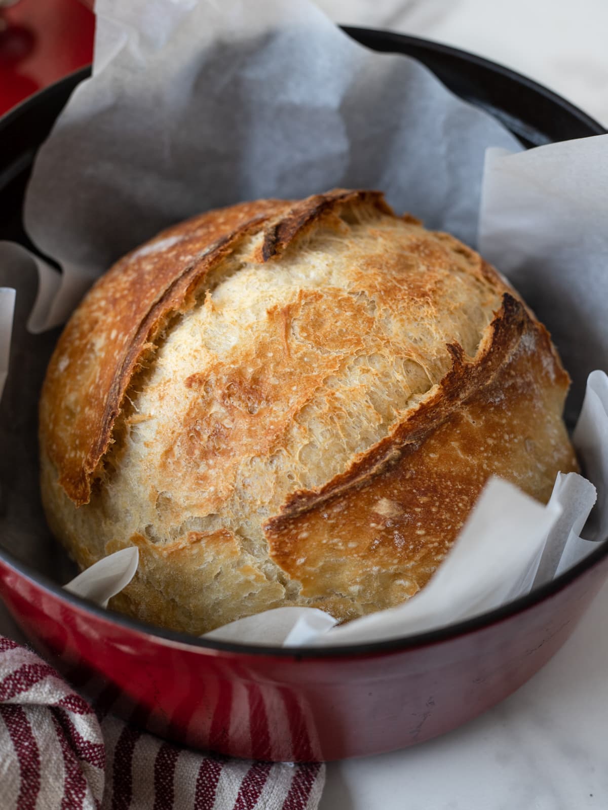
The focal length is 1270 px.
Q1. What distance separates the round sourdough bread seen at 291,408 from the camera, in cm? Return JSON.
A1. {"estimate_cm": 48.2}

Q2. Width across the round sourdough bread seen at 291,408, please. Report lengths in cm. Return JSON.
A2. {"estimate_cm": 20.5}

